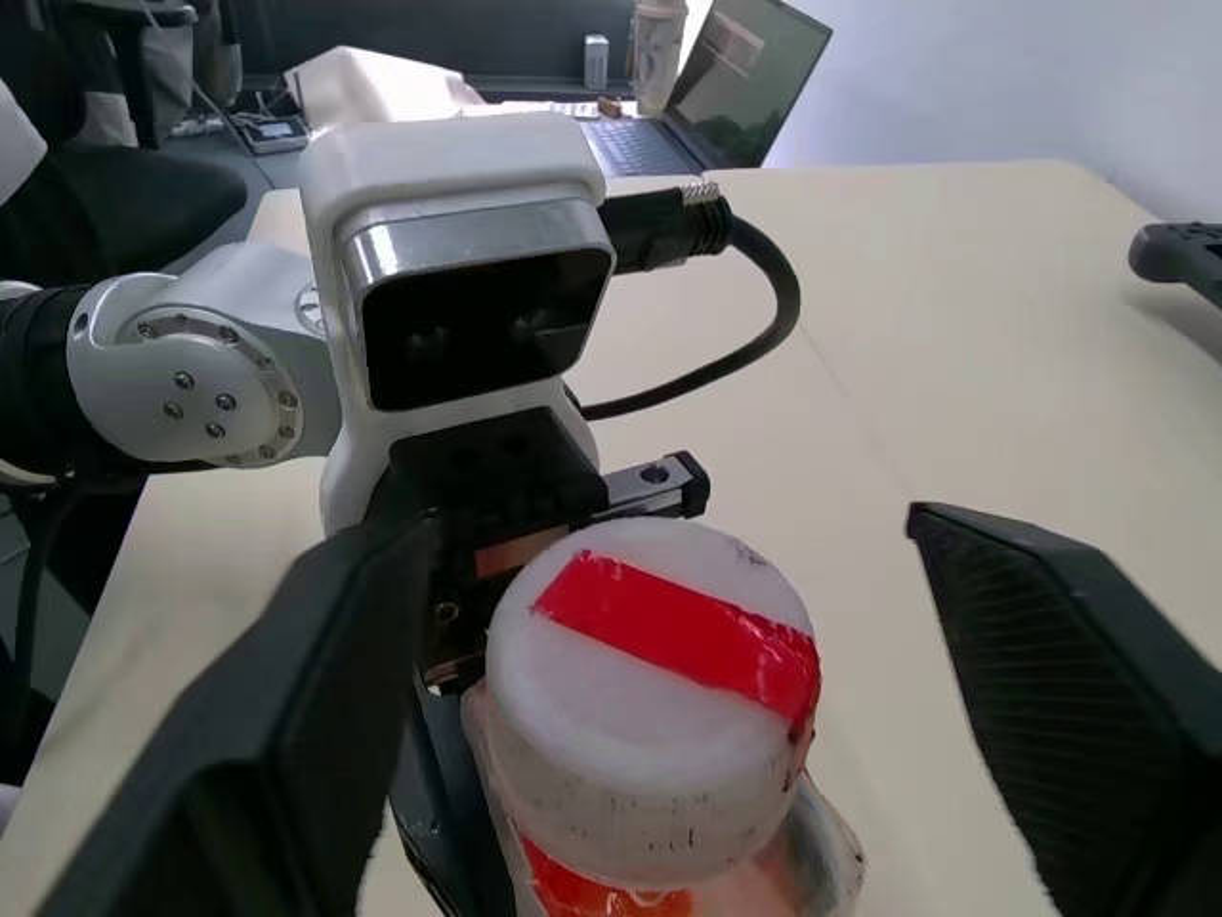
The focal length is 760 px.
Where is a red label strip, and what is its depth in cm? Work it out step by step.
Pixel: (694, 635)
Edges: (562, 572), (818, 692)
Span in pixels = √((818 - 562)² + (692 - 572)²) = 283 px
Physical span ≈ 3.6 cm
Distance from the camera = focal length · physical span / span in pixels = 760 · 3.6 / 283 = 9.7 cm
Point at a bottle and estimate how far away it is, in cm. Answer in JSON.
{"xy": [638, 721], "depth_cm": 8.8}
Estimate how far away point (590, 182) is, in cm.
12.5
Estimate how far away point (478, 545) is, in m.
0.140
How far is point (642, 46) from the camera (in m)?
1.156
